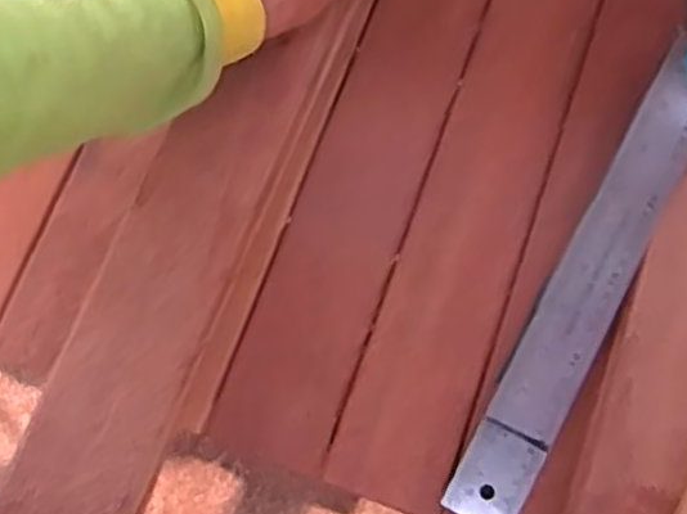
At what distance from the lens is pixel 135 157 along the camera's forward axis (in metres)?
0.498

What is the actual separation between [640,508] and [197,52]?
0.315 metres

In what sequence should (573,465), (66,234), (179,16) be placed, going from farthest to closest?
(66,234) → (573,465) → (179,16)

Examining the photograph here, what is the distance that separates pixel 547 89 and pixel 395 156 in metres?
0.103

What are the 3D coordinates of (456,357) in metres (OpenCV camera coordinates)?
(0.061, 0.056, 0.471)

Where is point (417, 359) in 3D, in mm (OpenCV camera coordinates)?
(40, 57, 470)

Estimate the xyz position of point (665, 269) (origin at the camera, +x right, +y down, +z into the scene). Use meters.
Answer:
(0.172, 0.007, 0.466)

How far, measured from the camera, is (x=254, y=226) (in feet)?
1.496

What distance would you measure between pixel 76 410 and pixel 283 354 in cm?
11.6

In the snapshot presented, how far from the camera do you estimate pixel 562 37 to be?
1.744 feet

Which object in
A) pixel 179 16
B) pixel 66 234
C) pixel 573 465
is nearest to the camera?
pixel 179 16

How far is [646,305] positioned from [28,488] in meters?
0.335

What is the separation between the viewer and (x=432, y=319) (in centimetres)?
47.7

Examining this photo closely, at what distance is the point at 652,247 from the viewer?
0.469m

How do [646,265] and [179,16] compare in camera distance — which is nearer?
[179,16]

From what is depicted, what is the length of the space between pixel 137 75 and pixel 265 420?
7.73 inches

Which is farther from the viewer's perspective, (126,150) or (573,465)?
(126,150)

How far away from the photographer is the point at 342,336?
47.0 cm

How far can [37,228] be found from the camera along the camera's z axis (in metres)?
0.485

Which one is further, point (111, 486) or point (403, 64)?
point (403, 64)

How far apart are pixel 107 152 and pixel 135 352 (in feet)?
0.454

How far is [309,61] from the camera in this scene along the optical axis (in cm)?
47.8

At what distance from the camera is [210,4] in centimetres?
40.1
